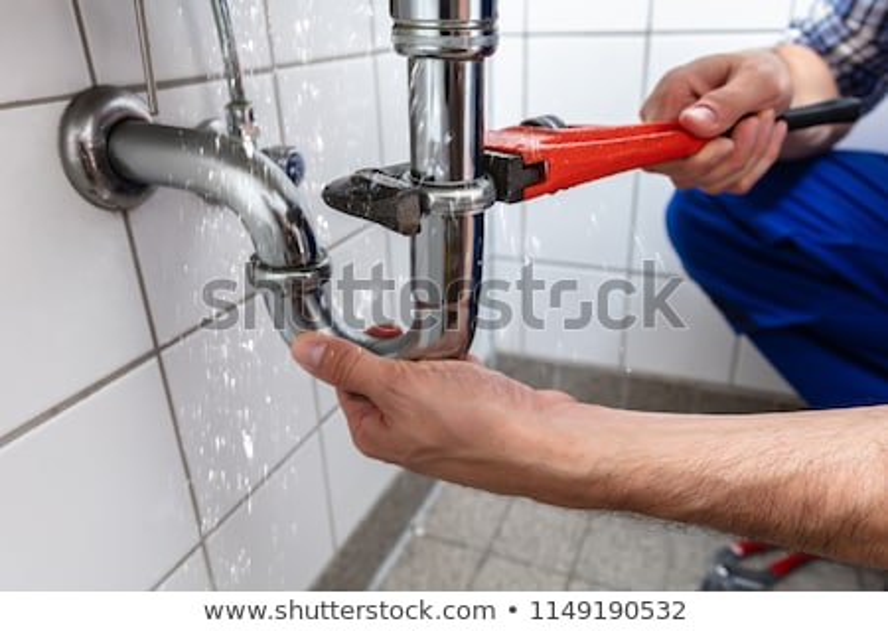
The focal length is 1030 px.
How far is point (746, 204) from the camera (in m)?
1.079
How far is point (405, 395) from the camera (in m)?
0.712
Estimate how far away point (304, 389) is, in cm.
96.6
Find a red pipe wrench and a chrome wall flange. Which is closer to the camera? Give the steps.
Red pipe wrench: at (606, 150), depth ≈ 74.2 cm
Chrome wall flange: at (95, 146), depth ≈ 67.0 cm
Comparison: 67.0 < 74.2
Closer to the camera: chrome wall flange
